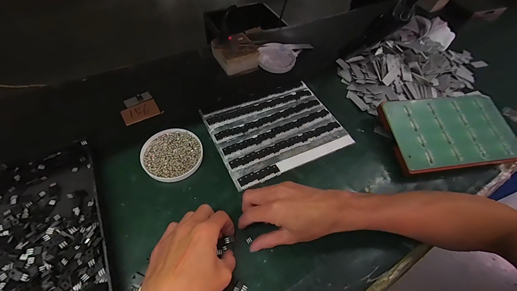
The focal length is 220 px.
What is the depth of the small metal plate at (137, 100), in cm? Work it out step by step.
Opposite edges: (124, 104), (150, 94)
Real size ≈ 5.7 cm
Size in the image = sqrt((150 - 124)^2 + (104 - 94)^2) = 28 px
Depth = focal length * real size / size in the image = 220 * 5.7 / 28 = 44.8 cm
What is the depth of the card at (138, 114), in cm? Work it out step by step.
Opposite edges: (122, 118), (157, 106)
Real size ≈ 7.3 cm
Size in the image = sqrt((157 - 122)^2 + (118 - 106)^2) = 37 px
Depth = focal length * real size / size in the image = 220 * 7.3 / 37 = 43.4 cm
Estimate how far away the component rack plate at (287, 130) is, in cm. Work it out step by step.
Opposite edges: (221, 158), (330, 112)
Real size ≈ 23.1 cm
Size in the image = sqrt((330 - 221)^2 + (158 - 112)^2) = 118 px
Depth = focal length * real size / size in the image = 220 * 23.1 / 118 = 43.1 cm
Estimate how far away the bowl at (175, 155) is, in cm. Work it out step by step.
Opposite edges: (139, 155), (203, 155)
Real size ≈ 11.0 cm
Size in the image = 203 - 139 = 64 px
Depth = focal length * real size / size in the image = 220 * 11.0 / 64 = 37.8 cm
